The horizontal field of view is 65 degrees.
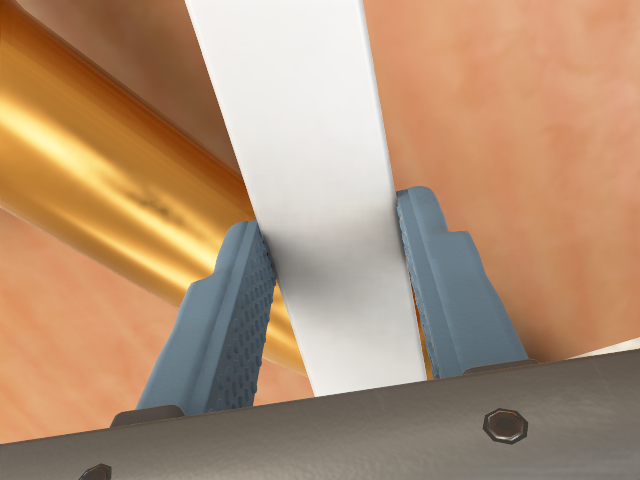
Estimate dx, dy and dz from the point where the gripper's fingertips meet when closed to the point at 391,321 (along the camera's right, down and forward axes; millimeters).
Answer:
(18, 28, 7)

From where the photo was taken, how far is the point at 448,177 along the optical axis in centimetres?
45.0

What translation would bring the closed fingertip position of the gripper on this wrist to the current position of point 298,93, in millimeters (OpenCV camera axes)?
(-9, -34, -28)

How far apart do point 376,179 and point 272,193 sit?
1.13 inches

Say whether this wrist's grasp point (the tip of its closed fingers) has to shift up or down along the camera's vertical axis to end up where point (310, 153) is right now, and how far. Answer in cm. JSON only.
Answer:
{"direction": "up", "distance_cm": 2.1}

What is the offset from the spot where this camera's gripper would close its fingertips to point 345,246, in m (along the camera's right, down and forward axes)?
(0.003, 0.004, -0.006)

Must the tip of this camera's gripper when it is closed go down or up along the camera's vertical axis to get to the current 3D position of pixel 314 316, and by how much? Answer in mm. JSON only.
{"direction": "down", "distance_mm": 26}

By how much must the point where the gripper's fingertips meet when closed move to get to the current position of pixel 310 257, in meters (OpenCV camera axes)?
(-0.007, 0.007, -0.004)

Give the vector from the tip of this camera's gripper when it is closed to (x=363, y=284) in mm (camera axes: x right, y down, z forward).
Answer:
(9, 16, 0)

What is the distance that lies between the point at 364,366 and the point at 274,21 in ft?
0.361

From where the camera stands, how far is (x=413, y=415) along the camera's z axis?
2.37 inches

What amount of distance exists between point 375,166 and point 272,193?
0.029 metres

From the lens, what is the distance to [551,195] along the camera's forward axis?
0.457 m

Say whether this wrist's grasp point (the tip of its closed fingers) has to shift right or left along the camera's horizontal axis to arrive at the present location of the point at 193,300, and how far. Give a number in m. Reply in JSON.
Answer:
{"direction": "left", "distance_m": 0.034}

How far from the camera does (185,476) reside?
0.060 meters

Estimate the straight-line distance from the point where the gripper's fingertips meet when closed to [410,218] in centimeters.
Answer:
3.1

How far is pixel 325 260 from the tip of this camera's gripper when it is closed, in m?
0.009

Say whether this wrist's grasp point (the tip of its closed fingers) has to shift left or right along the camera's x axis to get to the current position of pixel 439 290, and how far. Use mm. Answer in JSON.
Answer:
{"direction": "right", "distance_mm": 19}

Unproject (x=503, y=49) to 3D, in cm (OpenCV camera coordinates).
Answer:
(14.4, -14.9, 39.5)

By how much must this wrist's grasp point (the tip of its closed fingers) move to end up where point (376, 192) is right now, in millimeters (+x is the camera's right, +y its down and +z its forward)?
(11, -11, -15)
